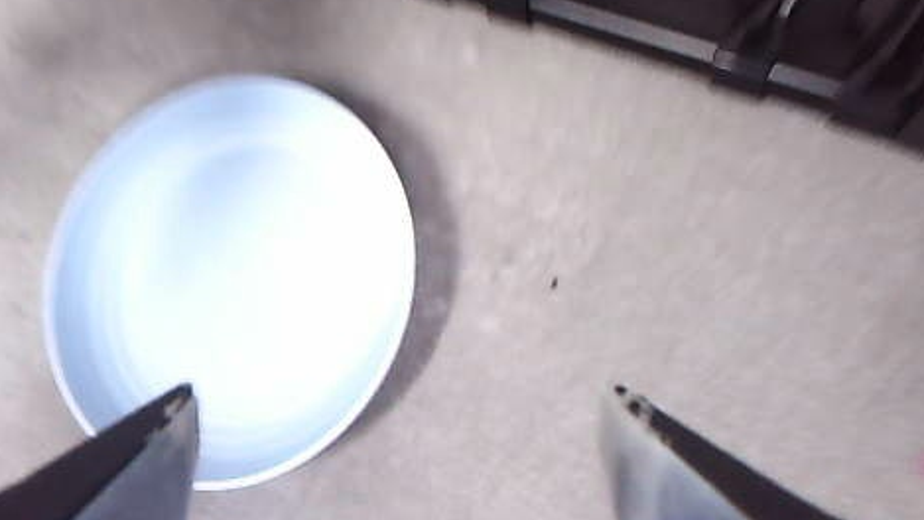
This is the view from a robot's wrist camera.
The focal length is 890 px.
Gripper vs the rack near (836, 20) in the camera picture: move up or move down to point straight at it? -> Up.
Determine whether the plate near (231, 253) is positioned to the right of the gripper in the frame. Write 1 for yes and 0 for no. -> 0
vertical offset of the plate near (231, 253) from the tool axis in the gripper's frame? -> Down 10.1 cm.
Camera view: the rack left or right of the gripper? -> Right.
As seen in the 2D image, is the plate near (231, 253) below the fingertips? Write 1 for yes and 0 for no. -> 0.
